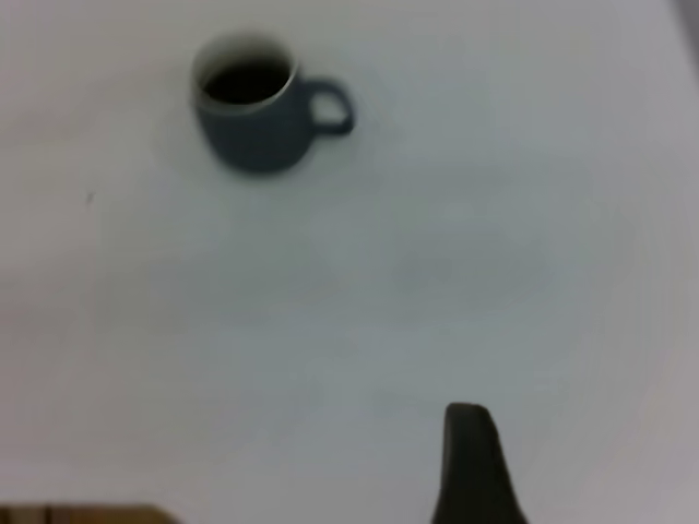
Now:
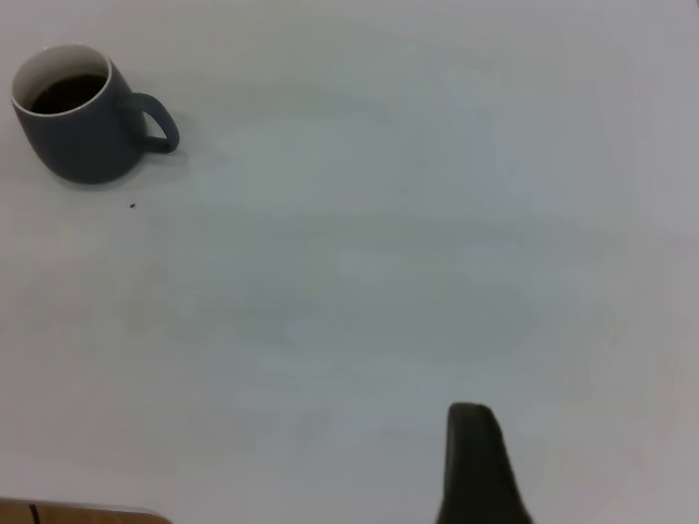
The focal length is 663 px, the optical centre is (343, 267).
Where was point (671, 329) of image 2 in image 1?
[652, 273]
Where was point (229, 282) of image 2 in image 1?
[202, 265]
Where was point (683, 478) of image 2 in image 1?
[671, 423]
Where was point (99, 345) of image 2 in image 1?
[75, 343]
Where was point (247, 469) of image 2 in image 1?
[238, 455]
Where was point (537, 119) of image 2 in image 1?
[505, 65]
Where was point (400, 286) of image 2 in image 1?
[377, 254]
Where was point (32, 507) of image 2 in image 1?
[25, 512]
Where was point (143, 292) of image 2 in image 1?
[114, 283]
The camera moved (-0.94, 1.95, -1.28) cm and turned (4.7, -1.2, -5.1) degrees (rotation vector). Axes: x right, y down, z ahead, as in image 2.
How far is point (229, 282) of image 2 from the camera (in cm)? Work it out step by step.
Same point in image 1: (202, 265)
Lens distortion: small
Without the rotation = (202, 265) rotated by (-4.7, 1.2, 5.1) degrees = (214, 307)
Parallax in y = 307 - 282 = 25 px
Pixels from centre = 307 - 267 = 40 px
Depth = (focal length · move down - pixels from centre · move ahead) / parallax = (663 · 1.95 - 40 · (-1.28)) / 25 = (1292.85 - (-51.2)) / 25 = 1344.05 / 25 = 53.8 cm
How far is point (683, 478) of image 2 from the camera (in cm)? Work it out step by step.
Same point in image 1: (671, 423)
Lens distortion: small
Without the rotation = (671, 423) rotated by (-4.7, 1.2, 5.1) degrees = (679, 514)
Parallax in y = 514 - 478 = 36 px
Pixels from centre = 514 - 267 = 247 px
Depth = (focal length · move down - pixels from centre · move ahead) / parallax = (663 · 1.95 - 247 · (-1.28)) / 36 = (1292.85 - (-316.16)) / 36 = 1609.01 / 36 = 44.7 cm
